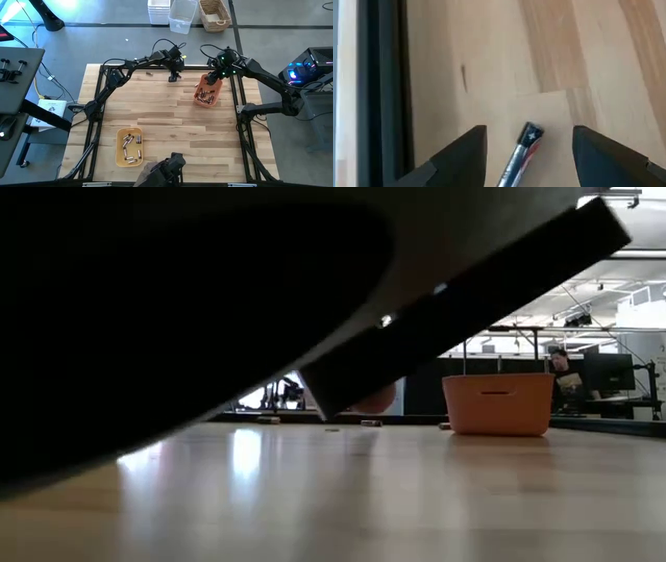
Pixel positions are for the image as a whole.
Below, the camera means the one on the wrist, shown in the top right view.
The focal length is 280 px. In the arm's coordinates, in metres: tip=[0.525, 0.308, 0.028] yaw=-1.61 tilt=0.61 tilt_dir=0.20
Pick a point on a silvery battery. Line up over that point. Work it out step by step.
Silvery battery: pixel (516, 167)
Going straight down, the gripper lands at: (538, 143)
Gap right in the picture: about -0.012 m
Gap up in the picture: about -0.011 m
Picture right, in the arm's axes = (cos(yaw), sin(yaw)) = (cos(-1.61), sin(-1.61)) = (-0.039, -0.999)
Picture up, in the arm's axes = (-sin(yaw), cos(yaw)) = (0.999, -0.039)
Move = gap right * picture right + gap up * picture up = -0.012 * (-0.039, -0.999) + (-0.011) * (0.999, -0.039) = (-0.011, 0.012) m
Goal = tip + move = (0.525, 0.308) + (-0.011, 0.012) = (0.514, 0.320) m
Length of the move = sqrt((-0.011)^2 + 0.012^2) = 0.016 m
Lined up already (within 0.02 m)? 0.016 < 0.02, so yes
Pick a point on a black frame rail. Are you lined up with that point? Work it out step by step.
Black frame rail: pixel (379, 64)
Going straight down, the gripper lands at: (538, 143)
Gap right in the picture: about -0.083 m
Gap up in the picture: about 0.043 m
Picture right, in the arm's axes = (cos(yaw), sin(yaw)) = (cos(-1.61), sin(-1.61)) = (-0.039, -0.999)
Picture up, in the arm's axes = (-sin(yaw), cos(yaw)) = (0.999, -0.039)
Move = gap right * picture right + gap up * picture up = -0.083 * (-0.039, -0.999) + 0.043 * (0.999, -0.039) = (0.046, 0.081) m
Goal = tip + move = (0.525, 0.308) + (0.046, 0.081) = (0.571, 0.389) m
Length of the move = sqrt(0.046^2 + 0.081^2) = 0.093 m
Lined up (within 0.02 m)? 0.093 >= 0.02, so no
